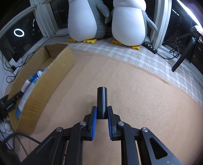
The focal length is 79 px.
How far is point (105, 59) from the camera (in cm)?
21.3
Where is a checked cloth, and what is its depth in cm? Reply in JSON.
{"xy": [152, 59], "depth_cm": 20.7}
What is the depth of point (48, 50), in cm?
22.9
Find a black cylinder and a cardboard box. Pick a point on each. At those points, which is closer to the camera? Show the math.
Black cylinder: at (102, 96), depth ≈ 12.3 cm
Cardboard box: at (50, 75), depth ≈ 14.5 cm
Comparison: 12.3 < 14.5
Answer: black cylinder
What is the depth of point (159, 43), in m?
0.211
